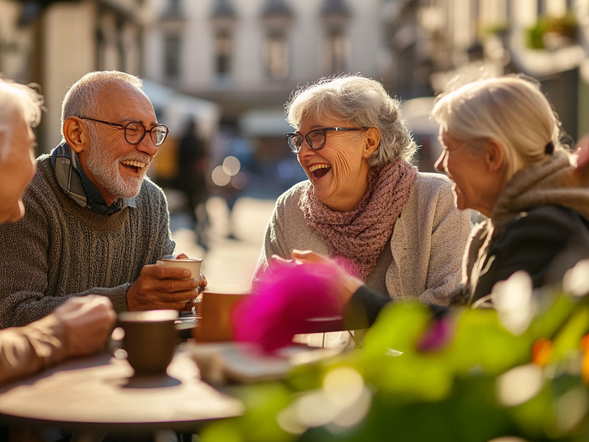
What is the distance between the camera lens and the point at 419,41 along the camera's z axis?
34.5 meters

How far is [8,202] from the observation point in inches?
80.5

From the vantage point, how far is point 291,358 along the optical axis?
5.10ft

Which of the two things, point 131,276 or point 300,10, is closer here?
point 131,276

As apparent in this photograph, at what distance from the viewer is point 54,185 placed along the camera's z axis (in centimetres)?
313

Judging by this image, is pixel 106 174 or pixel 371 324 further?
pixel 106 174

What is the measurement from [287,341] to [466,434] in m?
0.34

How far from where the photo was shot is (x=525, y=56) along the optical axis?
19.7 m

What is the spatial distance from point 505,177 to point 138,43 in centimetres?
2135

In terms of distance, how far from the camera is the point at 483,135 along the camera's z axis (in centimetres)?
229

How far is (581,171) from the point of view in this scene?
3.96 feet

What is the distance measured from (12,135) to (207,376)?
71 cm

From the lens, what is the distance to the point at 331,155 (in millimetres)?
3385

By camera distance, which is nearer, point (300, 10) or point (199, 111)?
point (199, 111)

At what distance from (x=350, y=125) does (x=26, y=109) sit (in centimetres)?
158

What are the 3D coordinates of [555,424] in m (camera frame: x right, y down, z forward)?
(0.27, 0.21, 0.93)

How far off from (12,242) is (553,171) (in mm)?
1712

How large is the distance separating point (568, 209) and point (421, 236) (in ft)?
3.86

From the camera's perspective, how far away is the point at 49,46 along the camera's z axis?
15447mm

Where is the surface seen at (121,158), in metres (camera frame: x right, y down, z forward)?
(-0.64, -0.23, 3.25)

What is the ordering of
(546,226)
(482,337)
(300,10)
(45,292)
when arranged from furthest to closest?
(300,10), (45,292), (546,226), (482,337)

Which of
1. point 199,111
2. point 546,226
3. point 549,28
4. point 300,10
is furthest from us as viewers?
point 300,10

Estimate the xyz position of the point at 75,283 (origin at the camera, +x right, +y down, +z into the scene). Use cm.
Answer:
(-77, 22, 312)
